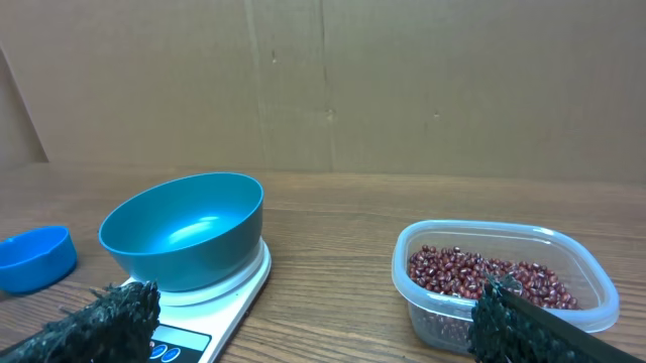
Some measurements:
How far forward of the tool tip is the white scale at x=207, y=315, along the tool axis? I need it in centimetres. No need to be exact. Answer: About 16 cm.
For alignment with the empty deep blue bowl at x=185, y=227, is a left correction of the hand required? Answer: Yes.
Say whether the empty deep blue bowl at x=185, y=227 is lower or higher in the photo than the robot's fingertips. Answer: Higher.
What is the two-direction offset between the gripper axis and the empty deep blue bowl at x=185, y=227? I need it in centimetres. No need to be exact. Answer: Left by 17 cm and down by 16 cm.
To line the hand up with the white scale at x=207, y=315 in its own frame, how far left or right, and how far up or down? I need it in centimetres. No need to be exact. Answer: Left by 11 cm and down by 18 cm.
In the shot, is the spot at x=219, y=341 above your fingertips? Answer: No.
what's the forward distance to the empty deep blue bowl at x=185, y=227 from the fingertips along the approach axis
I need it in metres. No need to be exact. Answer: About 0.28 m.
